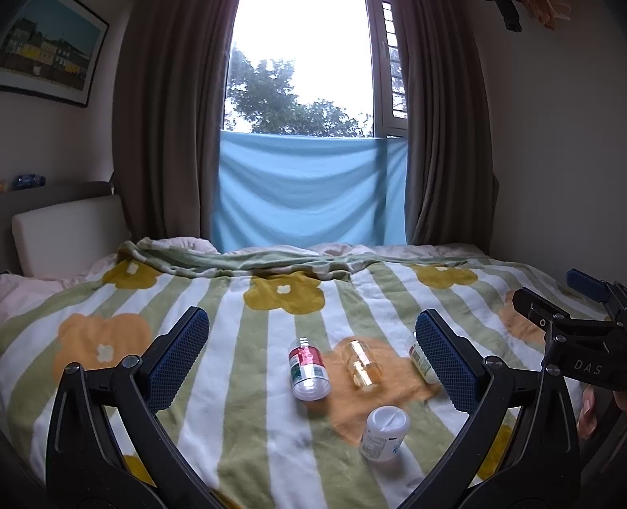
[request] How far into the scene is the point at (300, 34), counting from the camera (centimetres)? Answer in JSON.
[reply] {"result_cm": 101.1}
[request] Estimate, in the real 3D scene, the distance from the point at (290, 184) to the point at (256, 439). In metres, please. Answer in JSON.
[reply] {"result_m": 1.143}
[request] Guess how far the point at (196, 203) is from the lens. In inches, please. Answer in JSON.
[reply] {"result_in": 40.1}
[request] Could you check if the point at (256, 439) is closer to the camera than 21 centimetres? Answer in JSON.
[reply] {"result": false}
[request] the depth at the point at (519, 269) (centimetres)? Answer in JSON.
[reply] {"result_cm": 69.3}
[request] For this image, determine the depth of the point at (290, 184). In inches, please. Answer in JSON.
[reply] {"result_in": 48.6}
